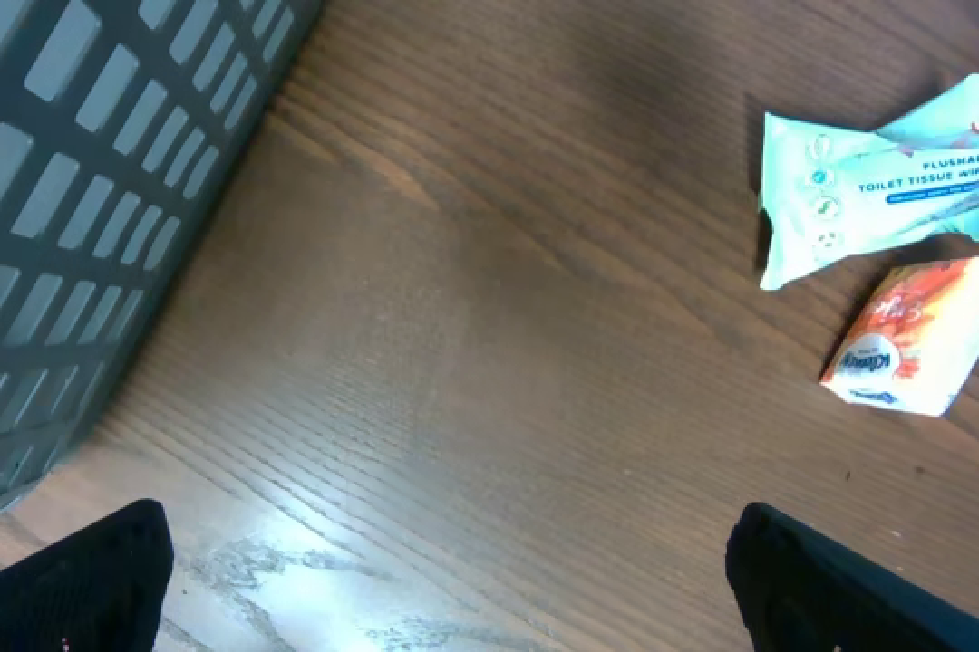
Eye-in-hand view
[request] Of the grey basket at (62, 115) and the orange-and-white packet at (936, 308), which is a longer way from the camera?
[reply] orange-and-white packet
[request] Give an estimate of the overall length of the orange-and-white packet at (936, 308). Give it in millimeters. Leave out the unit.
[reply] 77
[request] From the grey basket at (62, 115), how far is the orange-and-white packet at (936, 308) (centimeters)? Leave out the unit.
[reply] 35.0
